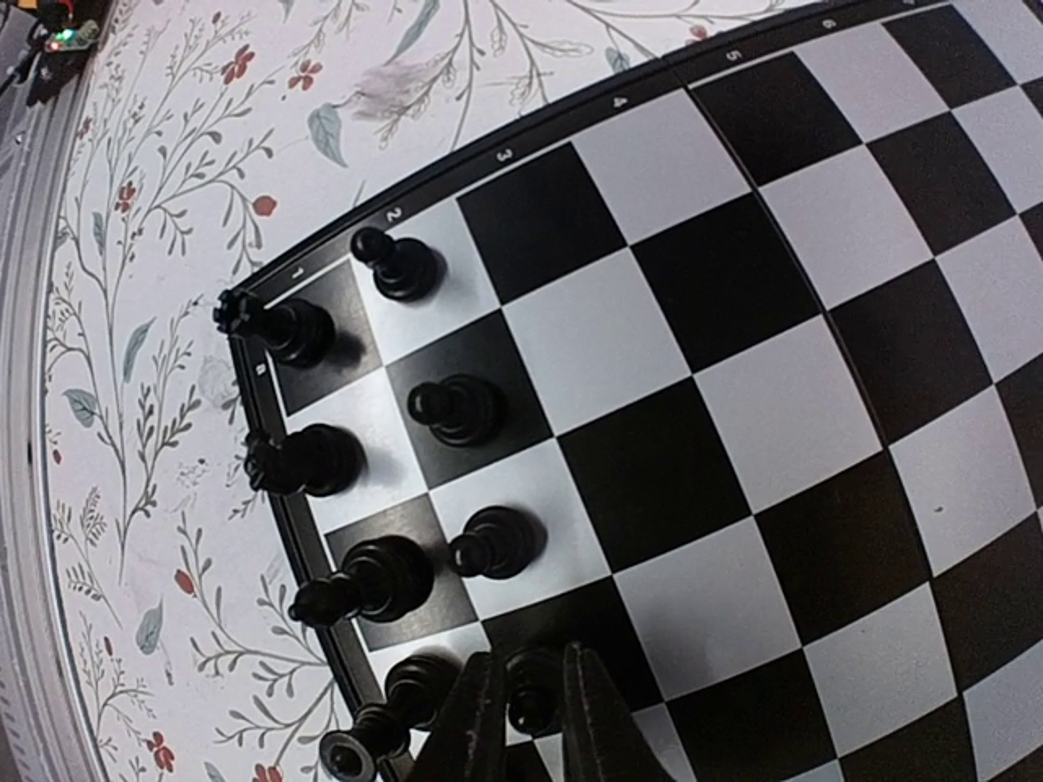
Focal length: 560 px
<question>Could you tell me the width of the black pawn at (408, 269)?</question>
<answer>Around 0.5 inches.</answer>
